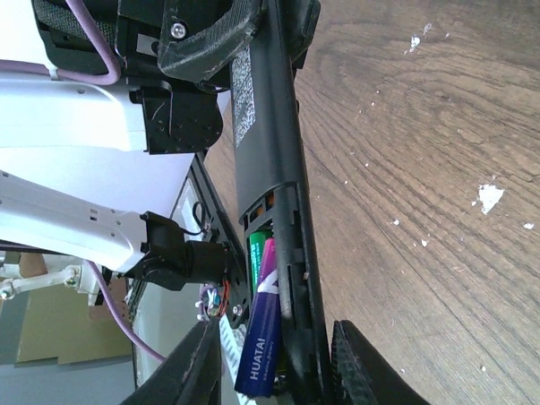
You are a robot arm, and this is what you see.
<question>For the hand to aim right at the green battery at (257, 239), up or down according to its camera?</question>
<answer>up</answer>
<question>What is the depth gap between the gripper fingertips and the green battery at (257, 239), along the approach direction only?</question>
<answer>1.1 inches</answer>
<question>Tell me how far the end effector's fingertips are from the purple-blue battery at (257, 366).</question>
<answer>0.4 inches</answer>
